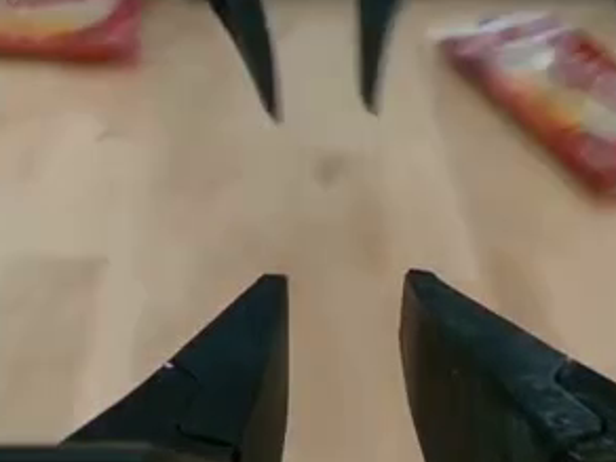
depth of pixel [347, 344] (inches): 12.1
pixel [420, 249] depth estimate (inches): 13.8
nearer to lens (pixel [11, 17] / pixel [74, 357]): pixel [74, 357]
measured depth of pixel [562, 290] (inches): 13.4
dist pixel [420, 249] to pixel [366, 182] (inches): 2.1
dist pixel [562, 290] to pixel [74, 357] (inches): 9.1
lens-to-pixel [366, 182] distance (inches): 15.0
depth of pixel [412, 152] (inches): 15.8
